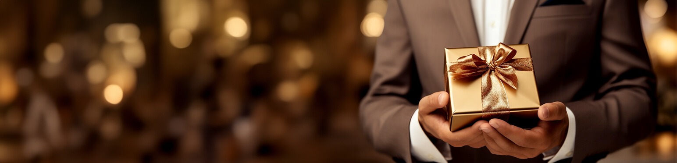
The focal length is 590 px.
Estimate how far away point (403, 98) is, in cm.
116.0
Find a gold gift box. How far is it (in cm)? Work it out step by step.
Pixel: (472, 96)
Edge pixels: (445, 88), (537, 98)
Size in the image = sqrt((537 - 445)**2 + (98 - 88)**2) = 93 px
Real size ~ 14.1 cm
Depth = focal length * real size / size in the image = 590 * 14.1 / 93 = 89.5 cm
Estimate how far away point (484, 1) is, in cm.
109.1
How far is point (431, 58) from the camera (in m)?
1.08
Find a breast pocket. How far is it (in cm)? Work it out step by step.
Pixel: (562, 11)
Edge pixels: (533, 12), (592, 9)
Size in the image = sqrt((592 - 533)**2 + (12 - 9)**2) = 59 px
Real size ~ 10.1 cm
Depth = focal length * real size / size in the image = 590 * 10.1 / 59 = 101.0 cm
